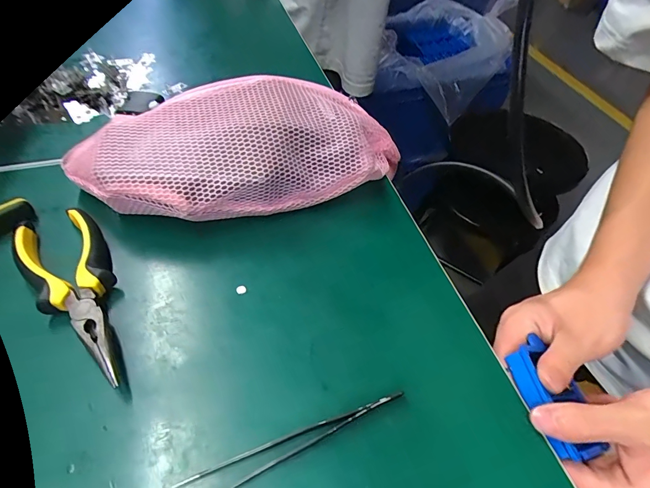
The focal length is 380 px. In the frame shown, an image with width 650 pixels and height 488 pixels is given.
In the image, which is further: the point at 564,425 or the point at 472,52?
the point at 472,52

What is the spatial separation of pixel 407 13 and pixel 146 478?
1.362m

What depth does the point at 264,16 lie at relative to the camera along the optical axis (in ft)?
1.977

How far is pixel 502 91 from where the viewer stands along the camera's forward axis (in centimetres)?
108.4

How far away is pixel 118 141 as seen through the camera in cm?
28.5

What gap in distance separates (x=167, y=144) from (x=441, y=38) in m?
1.150

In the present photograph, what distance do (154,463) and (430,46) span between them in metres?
1.269

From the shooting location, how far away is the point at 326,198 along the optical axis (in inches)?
12.86

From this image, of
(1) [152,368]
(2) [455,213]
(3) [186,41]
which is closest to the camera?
(1) [152,368]

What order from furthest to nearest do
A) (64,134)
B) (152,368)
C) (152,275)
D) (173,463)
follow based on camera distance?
1. (64,134)
2. (152,275)
3. (152,368)
4. (173,463)

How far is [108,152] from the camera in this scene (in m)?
0.279

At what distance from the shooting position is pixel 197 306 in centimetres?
26.8

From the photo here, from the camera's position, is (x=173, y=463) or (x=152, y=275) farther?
(x=152, y=275)

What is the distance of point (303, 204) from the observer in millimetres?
324

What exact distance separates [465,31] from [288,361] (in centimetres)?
123.6

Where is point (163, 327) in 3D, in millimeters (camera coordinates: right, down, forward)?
(-108, 55, 253)

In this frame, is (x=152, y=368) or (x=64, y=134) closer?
(x=152, y=368)

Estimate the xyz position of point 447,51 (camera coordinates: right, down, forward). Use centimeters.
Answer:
(36.9, -57.8, 114.1)

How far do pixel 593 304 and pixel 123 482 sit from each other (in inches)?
12.65

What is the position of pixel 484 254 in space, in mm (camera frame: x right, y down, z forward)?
(401, 27, 957)

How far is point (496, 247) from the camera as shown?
3.125 ft

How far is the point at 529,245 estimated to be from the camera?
937 mm

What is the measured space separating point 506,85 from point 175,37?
94.0cm
